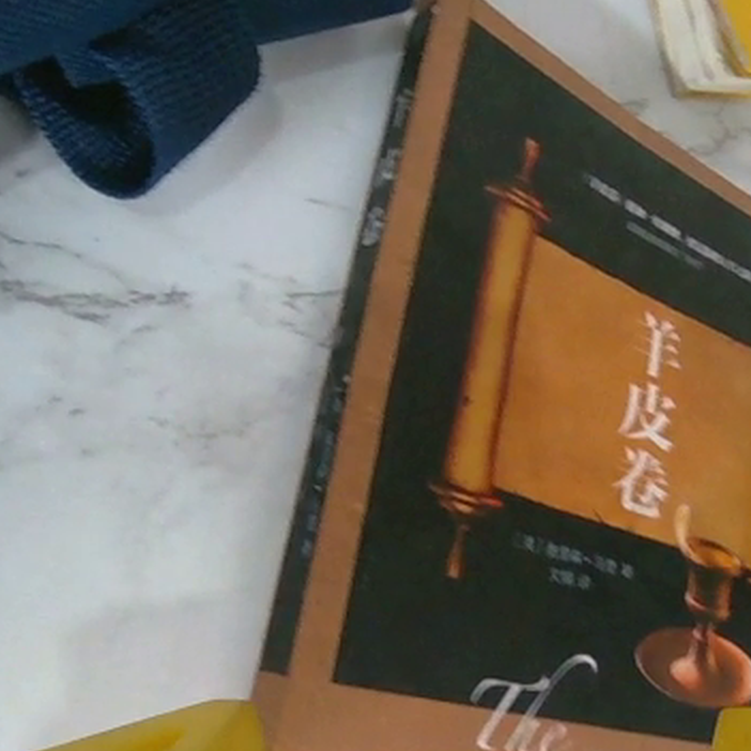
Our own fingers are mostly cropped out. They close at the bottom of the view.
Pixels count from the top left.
Which sits nearest the claw tips: the bag at <125, 69> or the brown book at <565, 546>?
The brown book
